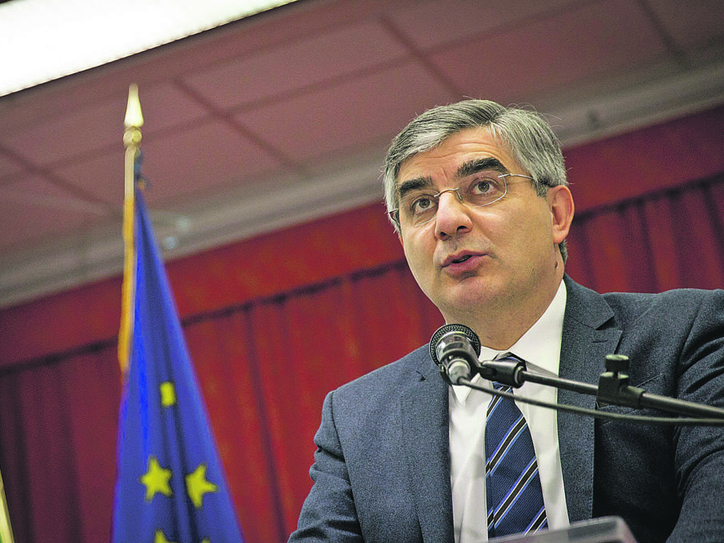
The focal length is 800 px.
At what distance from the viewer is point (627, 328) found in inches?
60.4

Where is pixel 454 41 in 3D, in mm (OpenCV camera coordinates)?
(443, -1105, 3833)

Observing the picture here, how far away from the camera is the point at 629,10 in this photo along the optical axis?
3826 millimetres

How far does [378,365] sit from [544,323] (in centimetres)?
347

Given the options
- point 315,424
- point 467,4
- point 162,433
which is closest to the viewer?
point 162,433

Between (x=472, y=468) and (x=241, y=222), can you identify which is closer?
(x=472, y=468)

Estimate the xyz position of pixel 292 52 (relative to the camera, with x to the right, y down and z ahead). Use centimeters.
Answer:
(-32, -101, 367)

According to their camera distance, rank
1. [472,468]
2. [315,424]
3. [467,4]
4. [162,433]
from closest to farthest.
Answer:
[472,468] < [162,433] < [467,4] < [315,424]

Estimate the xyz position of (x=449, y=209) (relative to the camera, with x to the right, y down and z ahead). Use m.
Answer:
(0.18, -0.13, 1.64)

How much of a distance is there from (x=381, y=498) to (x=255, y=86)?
2.80m

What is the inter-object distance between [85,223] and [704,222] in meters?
3.81

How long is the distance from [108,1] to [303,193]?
2.52 meters

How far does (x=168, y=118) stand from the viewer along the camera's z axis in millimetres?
4085

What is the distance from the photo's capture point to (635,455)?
1354mm

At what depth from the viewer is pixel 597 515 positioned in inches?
53.1

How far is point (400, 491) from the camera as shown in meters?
1.51

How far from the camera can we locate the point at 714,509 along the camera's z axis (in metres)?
1.15

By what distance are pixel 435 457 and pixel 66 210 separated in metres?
3.99

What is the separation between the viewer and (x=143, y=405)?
268 centimetres

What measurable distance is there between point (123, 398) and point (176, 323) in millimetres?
327

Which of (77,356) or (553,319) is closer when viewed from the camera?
(553,319)

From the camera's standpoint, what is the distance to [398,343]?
5.05m

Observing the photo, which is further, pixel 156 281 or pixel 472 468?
pixel 156 281
